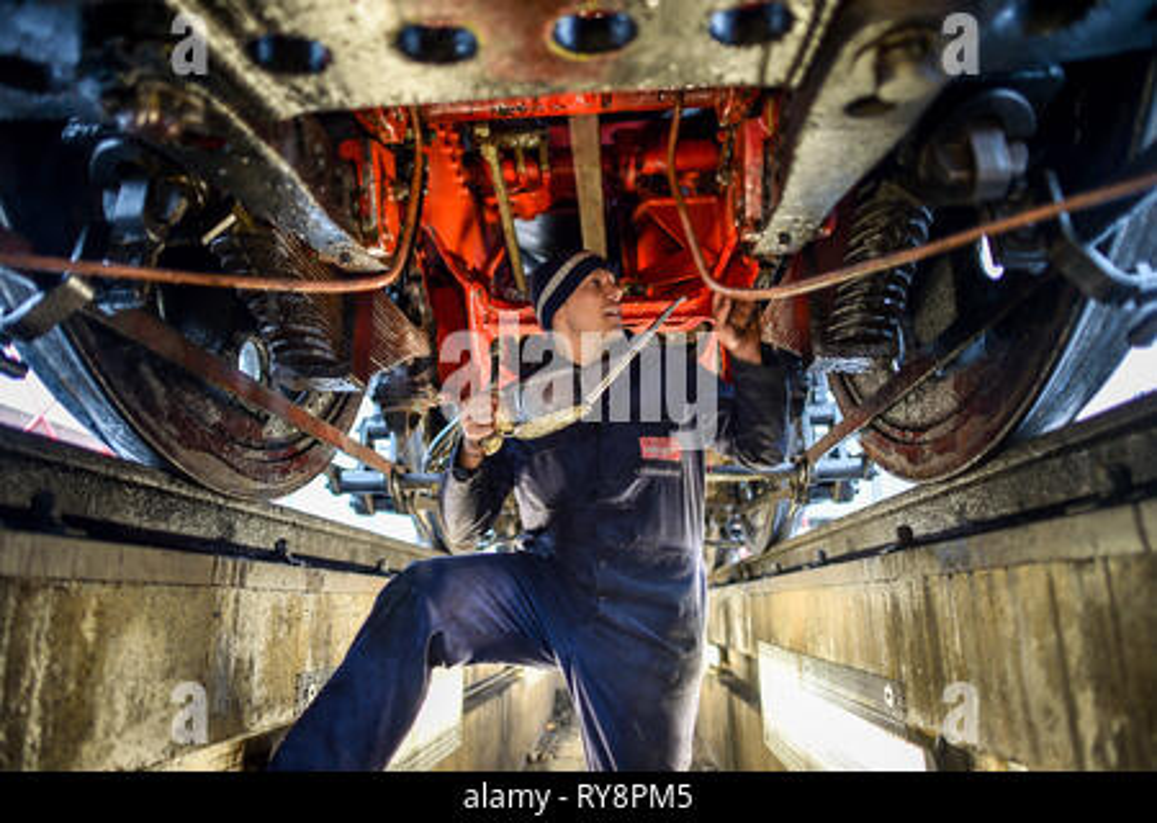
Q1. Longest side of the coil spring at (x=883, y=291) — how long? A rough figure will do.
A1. 0.3 m

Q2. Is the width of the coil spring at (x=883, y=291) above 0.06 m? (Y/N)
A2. Y

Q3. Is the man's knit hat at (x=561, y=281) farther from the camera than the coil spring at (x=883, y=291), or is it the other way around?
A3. the man's knit hat

